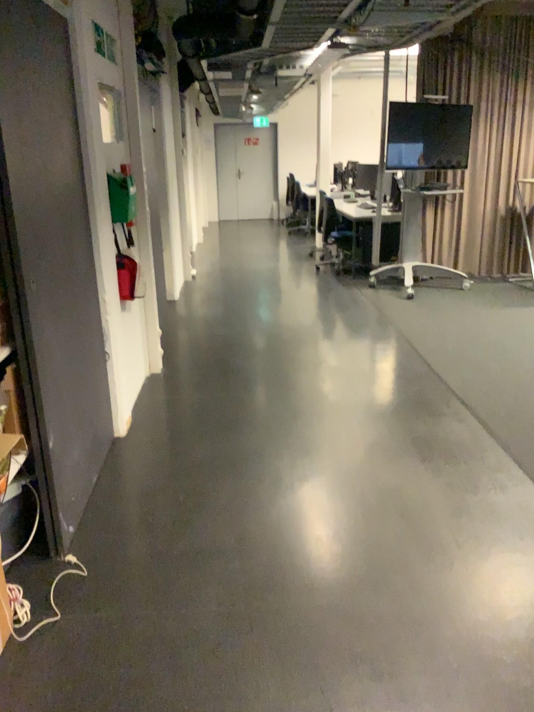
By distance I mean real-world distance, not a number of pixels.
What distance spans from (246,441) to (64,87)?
1.90 m

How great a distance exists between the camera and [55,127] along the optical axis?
234cm

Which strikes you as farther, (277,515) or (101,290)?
(101,290)

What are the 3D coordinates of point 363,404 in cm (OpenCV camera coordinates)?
(59, 30, 376)

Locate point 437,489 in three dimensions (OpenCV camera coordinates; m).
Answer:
(0.78, 0.61, 2.79)

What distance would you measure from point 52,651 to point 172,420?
174cm

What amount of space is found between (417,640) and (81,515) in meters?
1.45

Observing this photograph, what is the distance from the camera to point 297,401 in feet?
12.5

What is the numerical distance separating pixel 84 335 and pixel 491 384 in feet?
8.70

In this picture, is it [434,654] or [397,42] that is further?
[397,42]

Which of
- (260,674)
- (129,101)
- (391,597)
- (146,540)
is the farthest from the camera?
(129,101)

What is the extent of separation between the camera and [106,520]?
8.49 ft

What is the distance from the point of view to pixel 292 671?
1.83m

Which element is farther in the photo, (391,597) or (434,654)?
(391,597)

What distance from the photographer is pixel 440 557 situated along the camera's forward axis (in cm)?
233

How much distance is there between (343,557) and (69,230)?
1.69 m

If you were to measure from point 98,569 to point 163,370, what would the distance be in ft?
7.36

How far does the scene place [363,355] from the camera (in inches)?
183

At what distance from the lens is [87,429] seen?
2.65m

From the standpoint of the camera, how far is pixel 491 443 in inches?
126

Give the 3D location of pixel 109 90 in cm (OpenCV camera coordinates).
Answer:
(-81, -137, 312)

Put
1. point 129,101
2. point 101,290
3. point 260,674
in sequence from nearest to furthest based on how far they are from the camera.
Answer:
point 260,674 → point 101,290 → point 129,101

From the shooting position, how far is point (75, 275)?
2.54 meters
